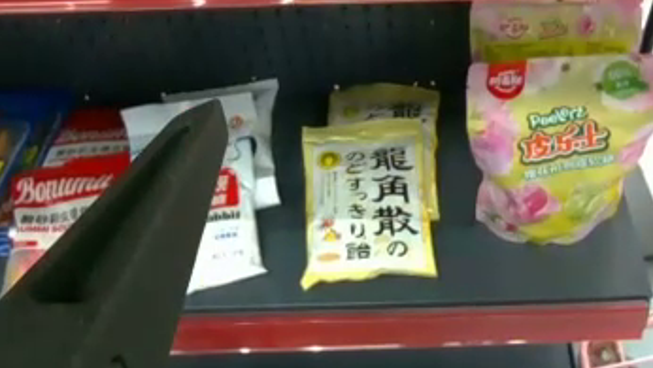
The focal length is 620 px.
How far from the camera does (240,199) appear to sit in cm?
69.5

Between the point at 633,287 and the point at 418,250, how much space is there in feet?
0.776

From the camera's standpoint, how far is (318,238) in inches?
26.20

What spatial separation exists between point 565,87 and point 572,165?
3.36 inches

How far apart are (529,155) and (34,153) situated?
57.0 centimetres

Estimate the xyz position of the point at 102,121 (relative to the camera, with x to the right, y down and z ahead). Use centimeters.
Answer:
(-26.6, -7.7, 78.9)

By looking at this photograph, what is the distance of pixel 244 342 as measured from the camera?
669 millimetres

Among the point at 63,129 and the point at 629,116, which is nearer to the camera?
the point at 629,116

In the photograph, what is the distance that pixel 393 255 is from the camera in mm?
651

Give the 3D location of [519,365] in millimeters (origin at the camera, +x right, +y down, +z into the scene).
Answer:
(318, 295, 984)

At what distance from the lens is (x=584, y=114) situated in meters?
0.556

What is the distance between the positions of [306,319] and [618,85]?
1.267ft

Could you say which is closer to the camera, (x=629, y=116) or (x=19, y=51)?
(x=629, y=116)

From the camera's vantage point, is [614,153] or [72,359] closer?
[72,359]

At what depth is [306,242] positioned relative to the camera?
67.1 cm

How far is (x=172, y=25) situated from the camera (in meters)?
0.732

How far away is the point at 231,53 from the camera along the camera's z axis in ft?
2.489
